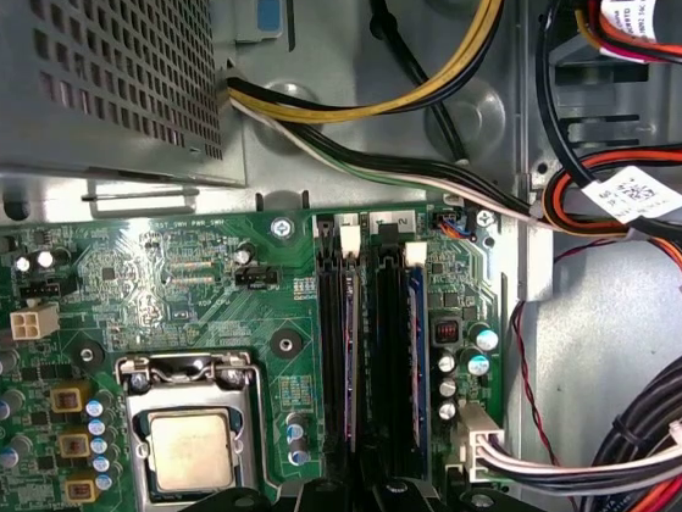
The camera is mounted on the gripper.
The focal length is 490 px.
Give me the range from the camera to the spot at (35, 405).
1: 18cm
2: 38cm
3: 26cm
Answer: 1
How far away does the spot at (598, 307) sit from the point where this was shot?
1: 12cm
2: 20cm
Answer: 2
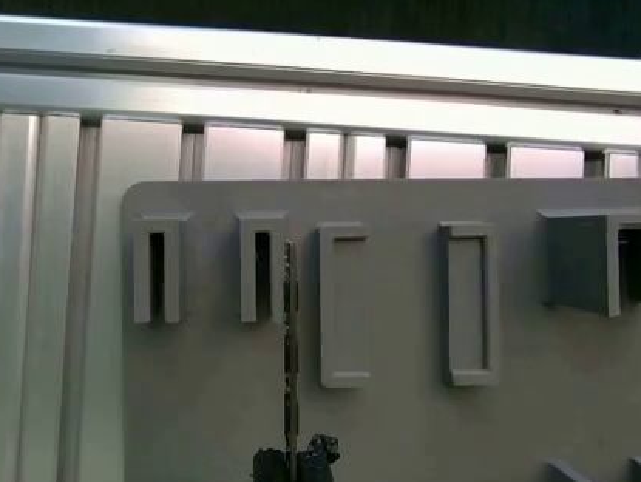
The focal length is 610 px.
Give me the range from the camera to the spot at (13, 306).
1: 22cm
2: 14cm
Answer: 1
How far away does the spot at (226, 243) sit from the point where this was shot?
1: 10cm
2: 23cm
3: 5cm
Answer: 2
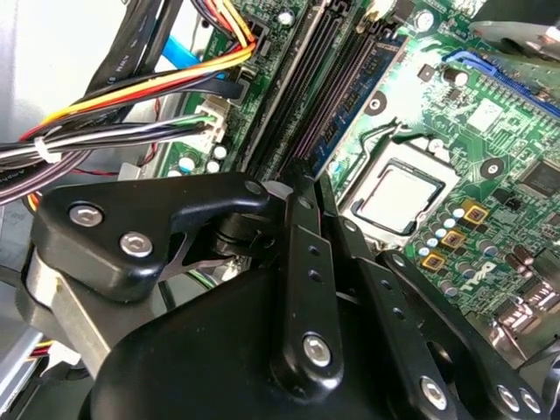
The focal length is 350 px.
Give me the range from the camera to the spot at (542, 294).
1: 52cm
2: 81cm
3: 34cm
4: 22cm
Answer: 4
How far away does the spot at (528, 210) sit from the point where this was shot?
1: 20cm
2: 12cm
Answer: 1
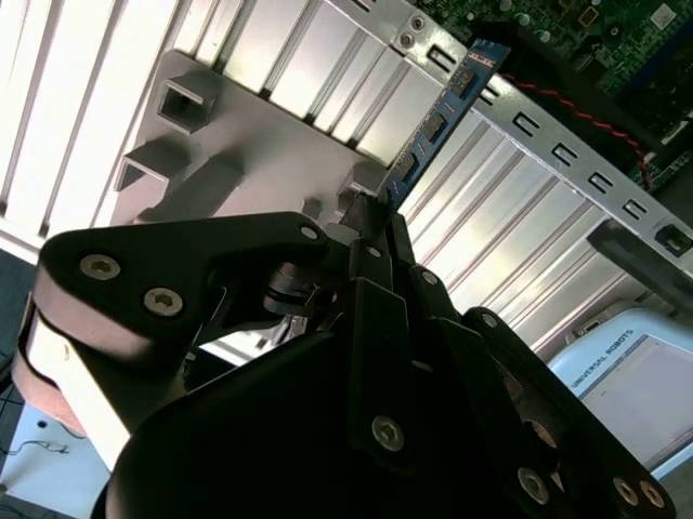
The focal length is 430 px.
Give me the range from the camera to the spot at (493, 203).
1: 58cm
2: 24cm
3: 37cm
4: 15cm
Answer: 3
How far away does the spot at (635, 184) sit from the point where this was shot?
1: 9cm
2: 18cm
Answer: 2
